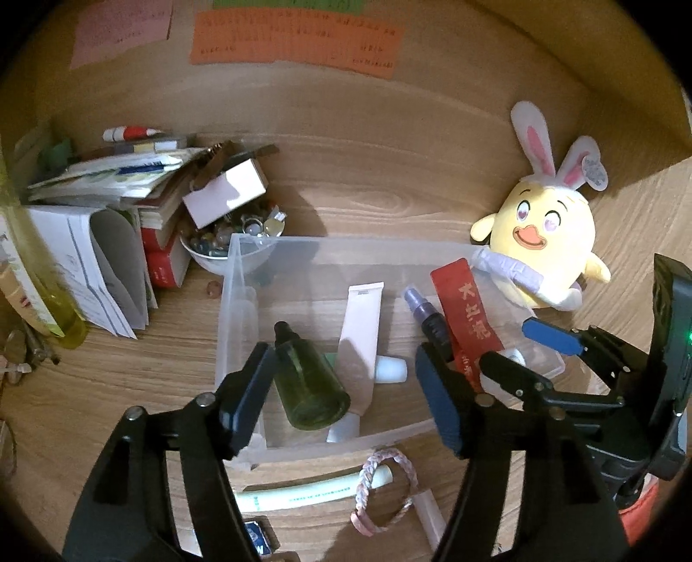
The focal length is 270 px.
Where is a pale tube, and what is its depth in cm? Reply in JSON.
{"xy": [357, 354], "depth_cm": 20.1}
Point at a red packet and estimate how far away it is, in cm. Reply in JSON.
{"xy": [474, 336], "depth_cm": 21.1}
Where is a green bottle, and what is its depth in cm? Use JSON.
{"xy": [313, 397], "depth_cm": 14.2}
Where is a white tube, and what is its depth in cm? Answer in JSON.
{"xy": [342, 486], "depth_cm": 13.4}
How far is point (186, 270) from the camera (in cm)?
24.7
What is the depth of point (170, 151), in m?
0.161
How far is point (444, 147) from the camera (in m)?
0.283
